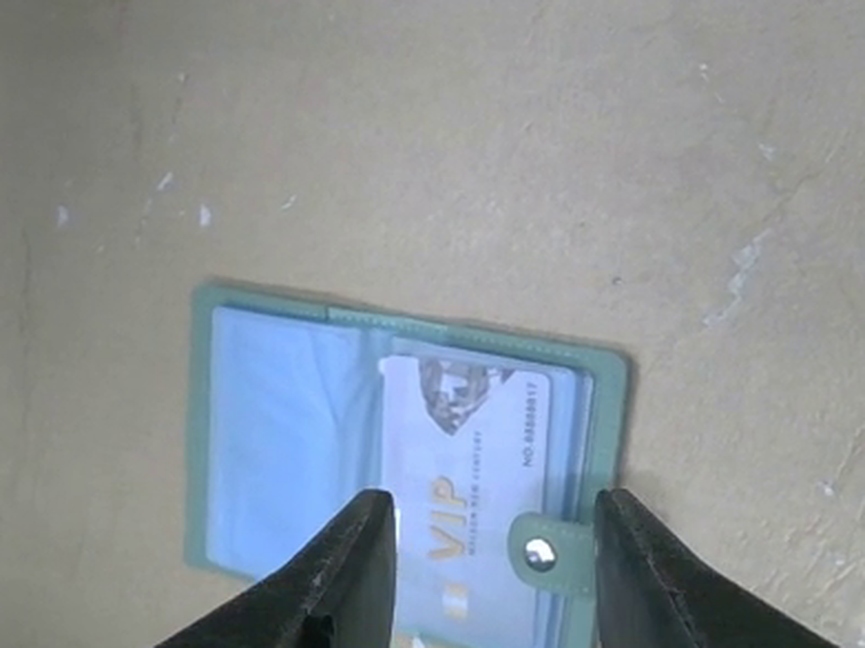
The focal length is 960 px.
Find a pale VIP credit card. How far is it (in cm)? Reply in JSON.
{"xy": [461, 410], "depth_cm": 29.3}
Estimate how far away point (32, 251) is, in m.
0.374
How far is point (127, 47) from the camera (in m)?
0.337
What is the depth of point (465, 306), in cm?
29.3
